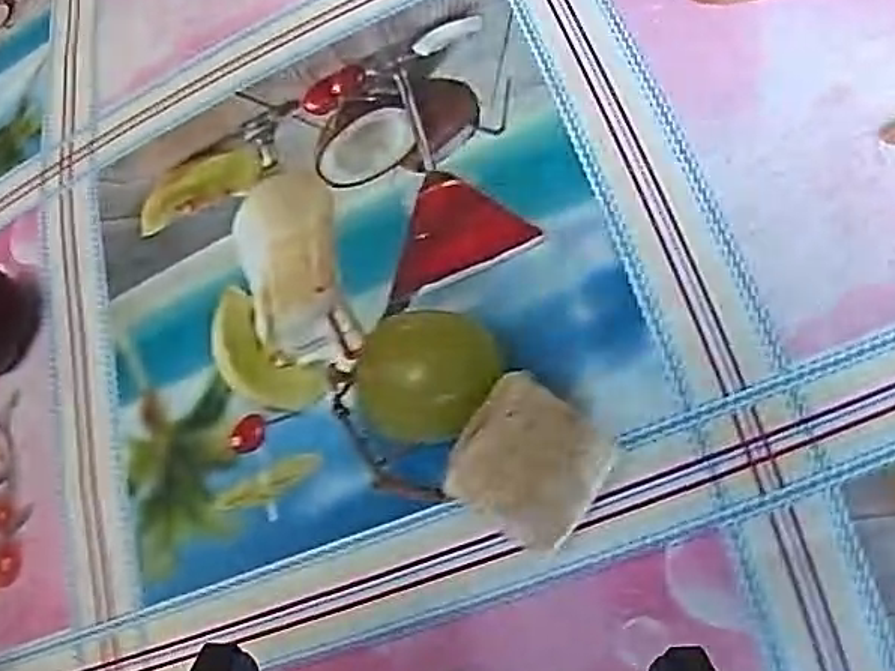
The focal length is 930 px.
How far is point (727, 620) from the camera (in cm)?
15.4
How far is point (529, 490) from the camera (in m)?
0.152
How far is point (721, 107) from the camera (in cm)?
18.4
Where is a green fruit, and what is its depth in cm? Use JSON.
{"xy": [425, 367], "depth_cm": 16.6}
